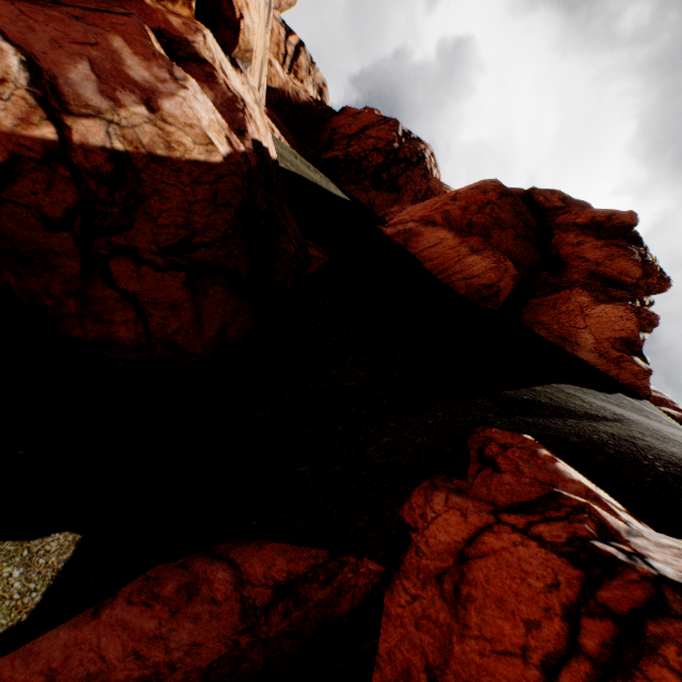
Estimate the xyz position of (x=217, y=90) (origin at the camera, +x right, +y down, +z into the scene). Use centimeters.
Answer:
(-320, -653, 887)

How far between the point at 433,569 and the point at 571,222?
16.9 m

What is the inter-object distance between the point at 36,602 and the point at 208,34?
489 inches

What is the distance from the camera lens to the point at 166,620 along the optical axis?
351cm

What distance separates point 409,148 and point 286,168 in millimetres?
19848

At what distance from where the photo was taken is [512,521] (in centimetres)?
407

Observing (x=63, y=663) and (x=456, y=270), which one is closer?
(x=63, y=663)

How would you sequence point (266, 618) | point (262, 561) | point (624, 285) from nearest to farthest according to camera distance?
point (266, 618) < point (262, 561) < point (624, 285)

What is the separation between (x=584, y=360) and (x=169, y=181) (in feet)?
44.7

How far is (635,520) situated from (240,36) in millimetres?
17645

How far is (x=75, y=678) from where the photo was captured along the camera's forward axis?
289 centimetres

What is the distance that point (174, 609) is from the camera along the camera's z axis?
3.63 meters

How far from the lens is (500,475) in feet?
16.3

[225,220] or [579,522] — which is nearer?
[579,522]

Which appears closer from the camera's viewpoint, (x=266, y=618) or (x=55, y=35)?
(x=266, y=618)

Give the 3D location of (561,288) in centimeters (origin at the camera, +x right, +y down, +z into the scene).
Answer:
(939, -225, 1455)

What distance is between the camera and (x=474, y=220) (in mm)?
16016

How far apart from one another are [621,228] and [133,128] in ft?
60.1

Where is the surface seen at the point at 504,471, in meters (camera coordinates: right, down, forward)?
(2.41, 1.92, 5.02)

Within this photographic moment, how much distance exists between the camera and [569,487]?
15.1 feet

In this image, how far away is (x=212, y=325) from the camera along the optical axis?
6.77m

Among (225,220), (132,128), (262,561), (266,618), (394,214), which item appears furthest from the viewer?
(394,214)

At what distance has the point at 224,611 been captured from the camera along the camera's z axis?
3781mm
